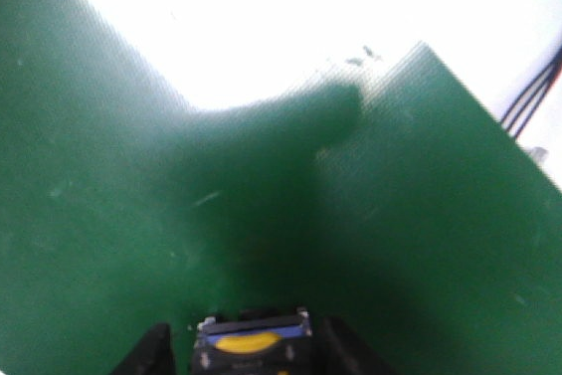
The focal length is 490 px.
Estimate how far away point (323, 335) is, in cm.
10.7
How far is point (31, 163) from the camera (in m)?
0.14
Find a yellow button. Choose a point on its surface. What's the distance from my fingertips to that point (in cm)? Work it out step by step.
Where the fingertips would meet: pixel (255, 360), depth ≈ 11.7 cm
Yellow button: pixel (238, 344), depth ≈ 10.5 cm
Ahead = object depth - fingertip depth = 10.5 - 11.7 = -1.2 cm
Right of the fingertips ≈ -0.4 cm
Down from the fingertips ≈ -0.7 cm
Total distance = √(ahead² + right² + down²) = √((-1.2)² + (-0.4)² + (-0.7)²) = 1.4 cm
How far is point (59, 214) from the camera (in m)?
0.14
